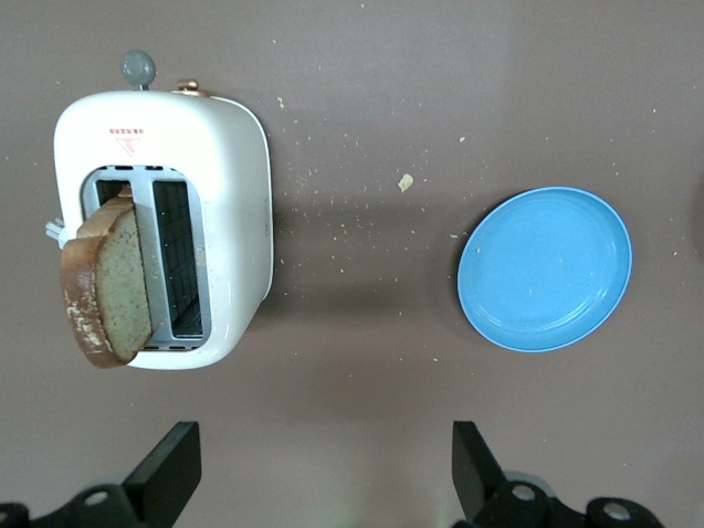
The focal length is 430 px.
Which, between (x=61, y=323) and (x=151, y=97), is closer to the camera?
(x=151, y=97)

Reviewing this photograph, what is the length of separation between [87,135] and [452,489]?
0.610 meters

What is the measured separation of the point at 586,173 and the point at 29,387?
2.389ft

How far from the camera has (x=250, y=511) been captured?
61.5 cm

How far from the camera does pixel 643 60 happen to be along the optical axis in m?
0.435

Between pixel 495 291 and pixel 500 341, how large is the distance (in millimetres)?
62

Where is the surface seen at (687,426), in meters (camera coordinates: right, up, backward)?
(0.459, -0.223, -0.574)

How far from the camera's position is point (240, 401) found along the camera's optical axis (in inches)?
21.95

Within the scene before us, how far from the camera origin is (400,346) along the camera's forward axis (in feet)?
1.751

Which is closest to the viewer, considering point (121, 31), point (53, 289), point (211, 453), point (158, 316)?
point (158, 316)

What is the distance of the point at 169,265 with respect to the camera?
34.7 centimetres

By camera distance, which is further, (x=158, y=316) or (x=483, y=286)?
(x=483, y=286)

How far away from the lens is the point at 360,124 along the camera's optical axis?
1.487ft

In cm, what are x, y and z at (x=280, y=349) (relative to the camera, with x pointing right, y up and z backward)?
(-9.0, -10.7, -53.4)

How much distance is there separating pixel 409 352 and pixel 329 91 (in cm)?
32.0

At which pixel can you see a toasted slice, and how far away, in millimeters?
(106, 284), 277 millimeters

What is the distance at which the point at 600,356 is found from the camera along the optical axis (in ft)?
1.772

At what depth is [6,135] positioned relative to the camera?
1.488 feet
